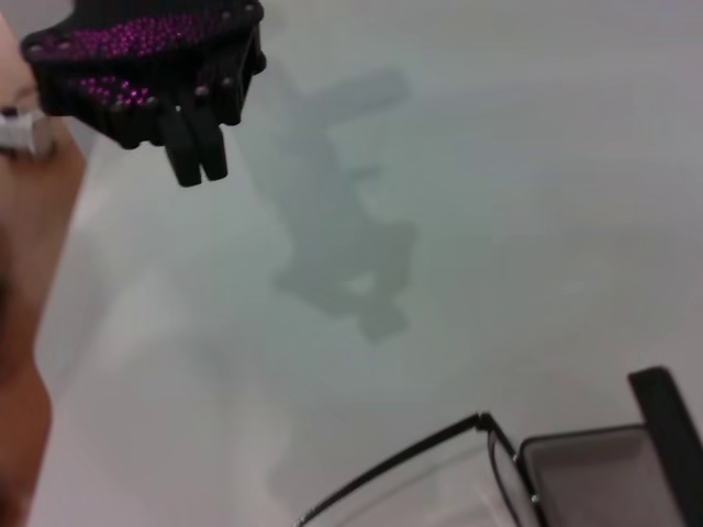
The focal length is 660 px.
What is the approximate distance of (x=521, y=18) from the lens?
2.029 feet

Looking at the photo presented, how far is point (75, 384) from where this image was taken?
0.41m

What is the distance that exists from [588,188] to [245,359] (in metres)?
0.27

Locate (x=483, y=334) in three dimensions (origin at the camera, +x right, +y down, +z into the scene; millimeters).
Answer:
(76, 42, 406)

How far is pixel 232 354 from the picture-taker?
0.41 metres

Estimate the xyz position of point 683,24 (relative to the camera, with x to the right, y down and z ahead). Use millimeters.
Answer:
(291, -216, 602)

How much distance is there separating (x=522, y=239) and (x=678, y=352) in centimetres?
11.9

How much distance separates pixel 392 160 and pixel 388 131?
0.121 feet

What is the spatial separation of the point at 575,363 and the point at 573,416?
0.116ft

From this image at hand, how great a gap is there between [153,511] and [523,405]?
0.686 feet

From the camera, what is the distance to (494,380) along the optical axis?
38.6 centimetres

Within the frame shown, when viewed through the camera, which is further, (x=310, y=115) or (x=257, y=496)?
(x=310, y=115)

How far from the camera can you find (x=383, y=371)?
15.53 inches

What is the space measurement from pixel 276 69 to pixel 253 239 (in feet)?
0.65

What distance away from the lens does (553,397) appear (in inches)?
14.87

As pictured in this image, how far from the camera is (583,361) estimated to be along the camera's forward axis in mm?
393

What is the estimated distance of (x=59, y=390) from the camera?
41.2 centimetres

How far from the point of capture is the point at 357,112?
0.56 meters

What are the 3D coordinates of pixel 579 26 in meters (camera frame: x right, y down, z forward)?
(0.199, -0.215, 0.607)

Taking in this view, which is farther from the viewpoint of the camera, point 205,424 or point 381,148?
point 381,148
